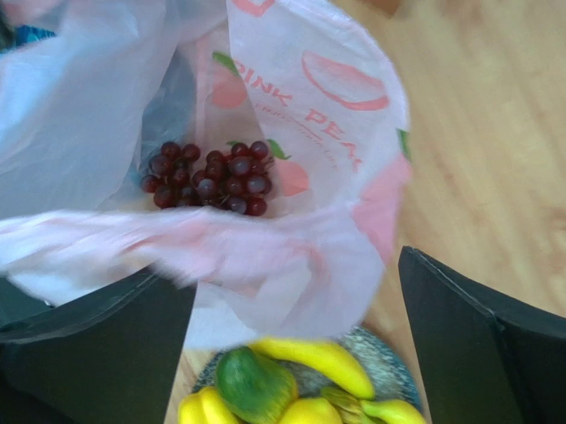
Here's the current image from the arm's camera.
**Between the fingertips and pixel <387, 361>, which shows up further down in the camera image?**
pixel <387, 361>

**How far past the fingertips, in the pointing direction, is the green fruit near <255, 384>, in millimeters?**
18 millimeters

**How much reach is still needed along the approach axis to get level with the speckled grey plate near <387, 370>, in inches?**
2.1 inches

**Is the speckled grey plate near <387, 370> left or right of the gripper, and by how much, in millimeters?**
101 millimeters right

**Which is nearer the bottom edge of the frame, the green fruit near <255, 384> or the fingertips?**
the green fruit near <255, 384>

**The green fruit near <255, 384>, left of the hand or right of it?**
left

